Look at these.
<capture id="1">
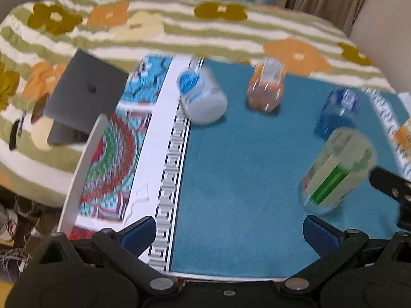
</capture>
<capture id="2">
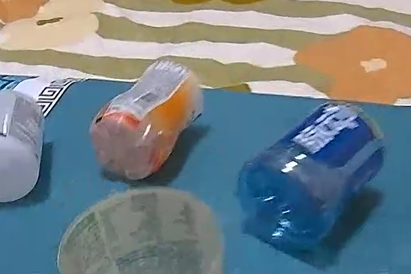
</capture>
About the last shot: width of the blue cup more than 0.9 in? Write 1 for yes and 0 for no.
1
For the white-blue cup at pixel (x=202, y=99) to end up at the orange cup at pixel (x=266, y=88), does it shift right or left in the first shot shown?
Right.
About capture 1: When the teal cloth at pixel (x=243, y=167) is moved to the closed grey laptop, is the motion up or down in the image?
Up.
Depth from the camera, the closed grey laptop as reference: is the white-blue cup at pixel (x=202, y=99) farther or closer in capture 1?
Closer.
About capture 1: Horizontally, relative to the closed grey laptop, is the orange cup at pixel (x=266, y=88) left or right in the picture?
Right.
